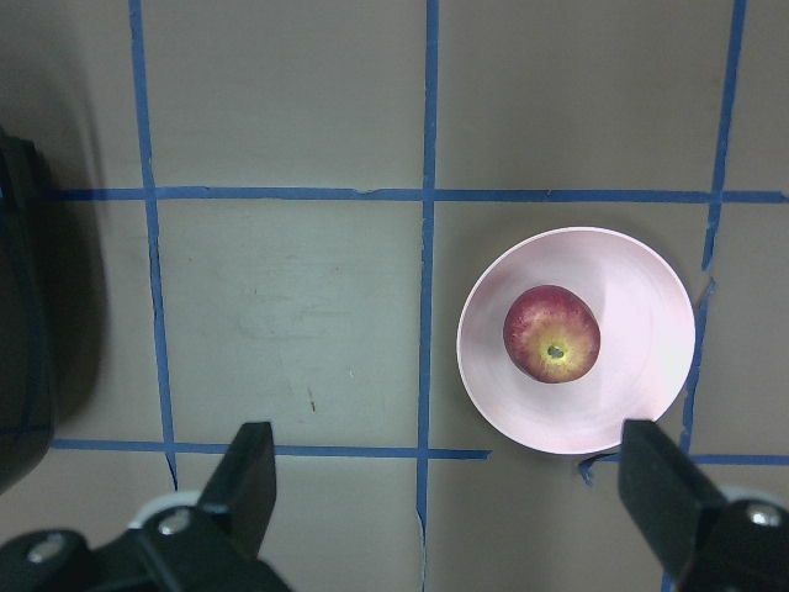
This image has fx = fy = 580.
Q: Could you tell me whether the apple would fit into a gap 45 mm wide? (Y/N)
A: N
Q: Distance of the apple from the lens?
A: approx. 433 mm
Q: Find the distance between the bowl and the camera.
A: approx. 491 mm
